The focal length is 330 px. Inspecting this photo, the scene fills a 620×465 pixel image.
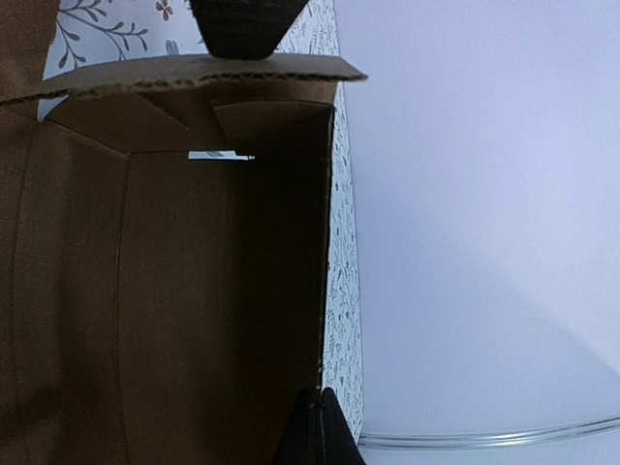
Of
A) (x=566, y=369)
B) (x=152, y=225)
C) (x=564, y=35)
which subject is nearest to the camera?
(x=152, y=225)

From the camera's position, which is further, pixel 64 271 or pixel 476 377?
pixel 476 377

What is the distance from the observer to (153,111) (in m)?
0.10

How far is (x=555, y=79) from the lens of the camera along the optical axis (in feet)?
1.68

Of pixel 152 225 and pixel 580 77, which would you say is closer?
pixel 152 225

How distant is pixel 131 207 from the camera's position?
136mm

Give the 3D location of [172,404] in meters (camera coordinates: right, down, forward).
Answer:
(-0.062, 0.078, 0.125)

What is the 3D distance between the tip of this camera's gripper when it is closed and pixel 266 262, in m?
0.06

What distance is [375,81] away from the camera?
2.057ft

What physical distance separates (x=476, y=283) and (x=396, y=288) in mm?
173

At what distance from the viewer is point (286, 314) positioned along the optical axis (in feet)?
0.42

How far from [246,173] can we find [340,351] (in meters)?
0.45

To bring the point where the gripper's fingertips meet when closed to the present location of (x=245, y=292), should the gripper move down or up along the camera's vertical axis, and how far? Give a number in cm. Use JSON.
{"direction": "up", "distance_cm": 2.7}

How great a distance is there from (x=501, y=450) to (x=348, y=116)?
0.90 metres

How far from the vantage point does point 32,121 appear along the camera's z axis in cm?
8.3

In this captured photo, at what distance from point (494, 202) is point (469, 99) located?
0.707 ft

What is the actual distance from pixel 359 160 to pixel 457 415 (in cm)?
66.3

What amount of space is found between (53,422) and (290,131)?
5.87 inches

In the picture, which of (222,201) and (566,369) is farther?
(566,369)

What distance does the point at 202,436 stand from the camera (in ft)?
0.41

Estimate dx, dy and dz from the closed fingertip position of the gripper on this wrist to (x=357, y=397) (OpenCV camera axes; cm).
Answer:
(10.4, 32.7, 58.8)

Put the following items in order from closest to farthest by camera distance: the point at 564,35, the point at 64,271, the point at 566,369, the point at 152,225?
1. the point at 64,271
2. the point at 152,225
3. the point at 564,35
4. the point at 566,369

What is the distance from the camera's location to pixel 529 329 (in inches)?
23.91

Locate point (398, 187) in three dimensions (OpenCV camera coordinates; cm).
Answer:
(17.6, -8.7, 65.1)

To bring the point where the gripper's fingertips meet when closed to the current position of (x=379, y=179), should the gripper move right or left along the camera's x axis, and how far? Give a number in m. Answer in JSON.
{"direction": "right", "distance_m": 0.137}

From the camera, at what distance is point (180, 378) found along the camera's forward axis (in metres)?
0.13

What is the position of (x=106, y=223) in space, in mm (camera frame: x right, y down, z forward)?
(-91, -3, 127)
